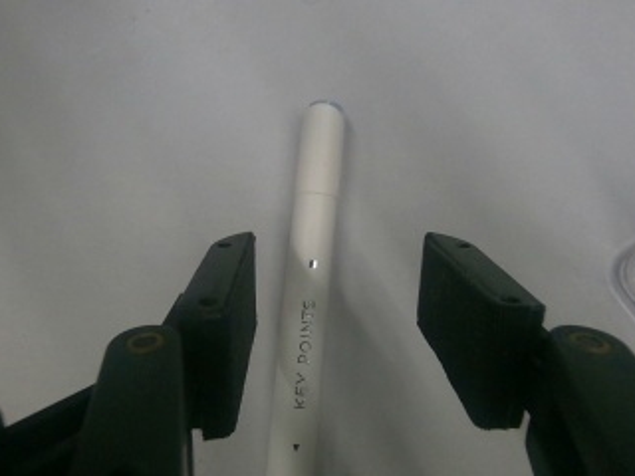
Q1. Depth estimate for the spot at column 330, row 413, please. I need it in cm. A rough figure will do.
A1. 13 cm.

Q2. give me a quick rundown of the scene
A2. A slim white marker or pen with dark lettering lies on a plain light grey surface, between two dark gripper fingers that are open and not touching it. Part of a clear, rounded object shows at the right edge.

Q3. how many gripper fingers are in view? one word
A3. Two

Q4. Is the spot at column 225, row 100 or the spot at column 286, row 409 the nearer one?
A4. The spot at column 286, row 409.

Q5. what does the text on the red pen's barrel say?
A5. The pen is white; it says "KEY POINTS".

